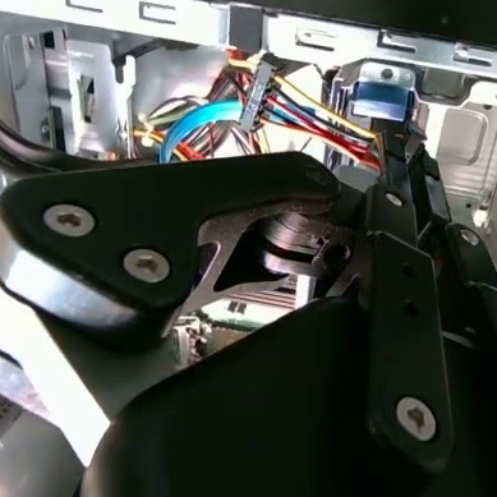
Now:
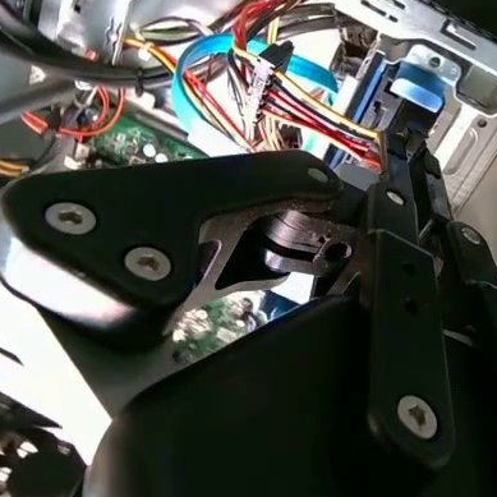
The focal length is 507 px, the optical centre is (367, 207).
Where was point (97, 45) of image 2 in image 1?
[113, 145]
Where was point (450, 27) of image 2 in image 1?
[385, 39]
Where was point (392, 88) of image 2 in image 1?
[356, 111]
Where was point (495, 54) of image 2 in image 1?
[436, 49]
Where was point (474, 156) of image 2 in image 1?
[491, 139]
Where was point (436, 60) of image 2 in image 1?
[387, 72]
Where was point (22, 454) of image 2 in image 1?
out of view
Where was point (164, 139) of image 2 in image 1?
hidden
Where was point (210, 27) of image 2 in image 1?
[206, 98]
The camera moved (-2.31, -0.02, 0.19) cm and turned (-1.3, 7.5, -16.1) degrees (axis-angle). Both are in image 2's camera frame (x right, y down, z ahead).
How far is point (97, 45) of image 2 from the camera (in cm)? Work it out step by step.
Match in image 1: (113, 145)
Lens distortion: small
Corrected for the turn = (113, 145) rotated by (1.3, -7.5, 16.1) degrees = (55, 45)
Shift in x = 55 - 97 = -42 px
Pixels from centre = 55 - 367 = -312 px
Depth = (focal length · move right - pixels from centre · move ahead) / shift = (507 · (-2.31) - (-312) · 0.19) / (-42) = (-1171.17 - (-59.28)) / (-42) = -1111.89 / (-42) = 26.5 cm
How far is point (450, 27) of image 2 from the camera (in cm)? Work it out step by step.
Match in image 1: (385, 39)
Lens distortion: small
Corrected for the turn = (385, 39) rotated by (1.3, -7.5, 16.1) degrees = (367, 29)
Shift in x = 367 - 450 = -83 px
Pixels from centre = 367 - 367 = 0 px
Depth = (focal length · move right - pixels from centre · move ahead) / shift = (507 · (-2.31) - 0 · 0.19) / (-83) = (-1171.17 - 0) / (-83) = -1171.17 / (-83) = 14.1 cm
